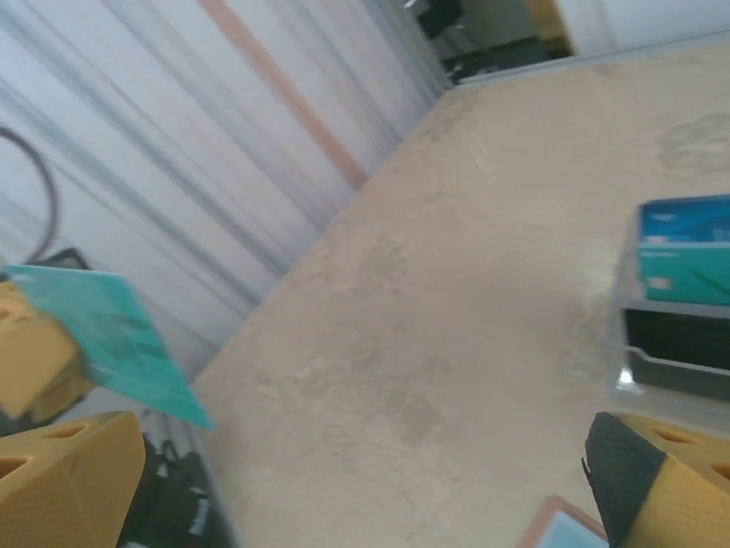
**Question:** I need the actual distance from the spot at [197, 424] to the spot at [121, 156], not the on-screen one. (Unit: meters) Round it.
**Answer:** Roughly 0.63 metres

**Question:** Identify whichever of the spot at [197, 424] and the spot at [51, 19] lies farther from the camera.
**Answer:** The spot at [51, 19]

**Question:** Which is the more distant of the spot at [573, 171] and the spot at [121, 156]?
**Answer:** The spot at [121, 156]

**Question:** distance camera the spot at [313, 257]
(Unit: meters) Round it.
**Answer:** Roughly 0.74 metres

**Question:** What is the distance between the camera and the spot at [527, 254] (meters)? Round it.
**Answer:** Roughly 0.45 metres

